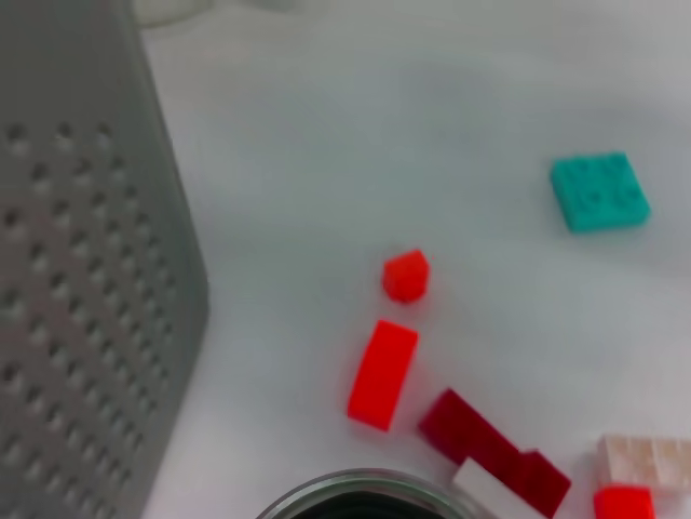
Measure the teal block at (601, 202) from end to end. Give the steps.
True size ≈ 3.4 cm
Endpoints: (595, 154), (605, 229)
Size in the image = √((605 − 595)² + (229 − 154)²) = 76 px
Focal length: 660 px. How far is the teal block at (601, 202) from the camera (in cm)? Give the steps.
Depth = focal length × true size ÷ size in the image = 660 × 3.4 ÷ 76 = 29.5 cm
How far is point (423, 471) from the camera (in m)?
0.225
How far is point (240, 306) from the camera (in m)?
0.259
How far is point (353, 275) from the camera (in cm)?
26.6
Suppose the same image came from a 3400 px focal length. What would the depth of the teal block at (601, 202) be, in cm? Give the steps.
Depth = focal length × true size ÷ size in the image = 3400 × 3.4 ÷ 76 = 152.1 cm
